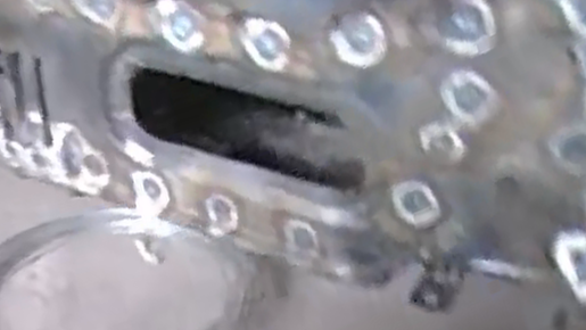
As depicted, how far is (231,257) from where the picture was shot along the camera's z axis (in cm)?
120.6

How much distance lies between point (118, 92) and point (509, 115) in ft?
0.990

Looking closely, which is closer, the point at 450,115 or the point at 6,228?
the point at 450,115

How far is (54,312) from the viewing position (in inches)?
45.87

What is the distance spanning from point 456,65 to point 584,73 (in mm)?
75

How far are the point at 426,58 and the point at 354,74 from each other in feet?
0.168

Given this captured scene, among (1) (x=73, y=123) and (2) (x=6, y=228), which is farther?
(2) (x=6, y=228)

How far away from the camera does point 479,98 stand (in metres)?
0.564

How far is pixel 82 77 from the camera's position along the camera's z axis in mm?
697

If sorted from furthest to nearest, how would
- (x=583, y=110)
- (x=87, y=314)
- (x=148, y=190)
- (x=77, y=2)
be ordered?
(x=87, y=314) → (x=148, y=190) → (x=77, y=2) → (x=583, y=110)

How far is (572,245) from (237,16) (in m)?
0.260

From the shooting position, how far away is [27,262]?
1.200 meters

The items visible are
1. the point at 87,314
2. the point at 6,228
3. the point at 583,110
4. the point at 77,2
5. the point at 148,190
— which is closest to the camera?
the point at 583,110

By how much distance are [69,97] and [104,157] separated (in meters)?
0.060

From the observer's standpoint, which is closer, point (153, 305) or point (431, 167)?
point (431, 167)

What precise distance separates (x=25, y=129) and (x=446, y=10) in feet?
1.276

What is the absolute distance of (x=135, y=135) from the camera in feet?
2.354

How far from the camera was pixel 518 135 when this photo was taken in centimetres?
56.3

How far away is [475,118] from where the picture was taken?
57.1 centimetres

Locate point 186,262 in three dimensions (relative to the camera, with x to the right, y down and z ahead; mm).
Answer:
(-146, 133, 1221)

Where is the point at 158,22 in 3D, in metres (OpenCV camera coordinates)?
(-0.096, -0.102, 0.646)

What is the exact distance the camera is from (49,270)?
47.17 inches

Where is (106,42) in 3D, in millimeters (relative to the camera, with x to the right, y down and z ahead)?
(-138, -90, 666)
